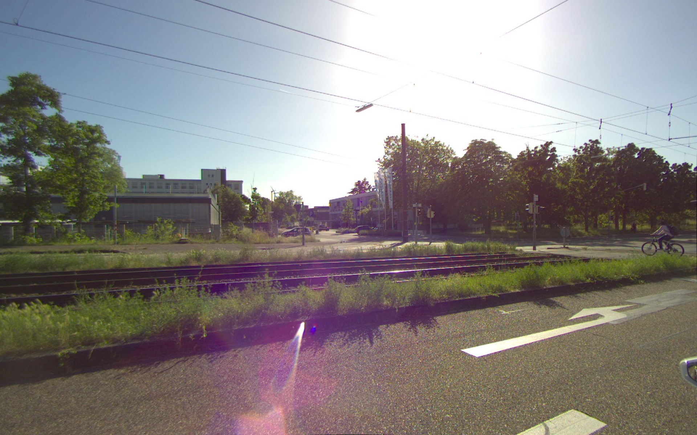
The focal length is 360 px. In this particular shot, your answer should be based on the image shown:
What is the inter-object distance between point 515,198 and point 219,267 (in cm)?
4291

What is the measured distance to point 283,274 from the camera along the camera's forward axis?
937 cm

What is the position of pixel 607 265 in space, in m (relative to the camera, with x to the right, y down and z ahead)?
(7.09, 1.20, 9.88)

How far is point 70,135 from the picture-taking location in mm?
21084

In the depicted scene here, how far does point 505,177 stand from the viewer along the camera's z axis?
46557 mm

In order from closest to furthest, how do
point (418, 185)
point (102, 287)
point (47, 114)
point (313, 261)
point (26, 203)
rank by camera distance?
point (102, 287), point (313, 261), point (26, 203), point (47, 114), point (418, 185)

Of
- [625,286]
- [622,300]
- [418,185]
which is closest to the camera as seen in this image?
[622,300]

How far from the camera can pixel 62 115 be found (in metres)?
23.1

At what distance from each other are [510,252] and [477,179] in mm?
30152

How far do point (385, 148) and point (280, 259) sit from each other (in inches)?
2191

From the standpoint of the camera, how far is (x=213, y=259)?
469 inches

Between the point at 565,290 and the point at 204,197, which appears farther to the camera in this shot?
the point at 204,197

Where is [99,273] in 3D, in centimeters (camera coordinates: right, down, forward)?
(-661, 134, 937)

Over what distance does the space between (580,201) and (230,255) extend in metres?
55.7

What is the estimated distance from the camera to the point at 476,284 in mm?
7015

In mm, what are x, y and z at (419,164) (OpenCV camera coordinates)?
(11357, -8851, 59518)

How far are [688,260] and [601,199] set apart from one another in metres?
48.0

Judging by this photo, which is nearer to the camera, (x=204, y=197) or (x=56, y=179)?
(x=56, y=179)

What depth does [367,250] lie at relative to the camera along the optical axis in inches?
595

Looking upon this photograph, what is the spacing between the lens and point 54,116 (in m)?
23.3

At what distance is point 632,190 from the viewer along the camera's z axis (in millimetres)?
57140

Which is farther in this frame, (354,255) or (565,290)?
(354,255)

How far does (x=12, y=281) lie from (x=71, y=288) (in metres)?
2.56
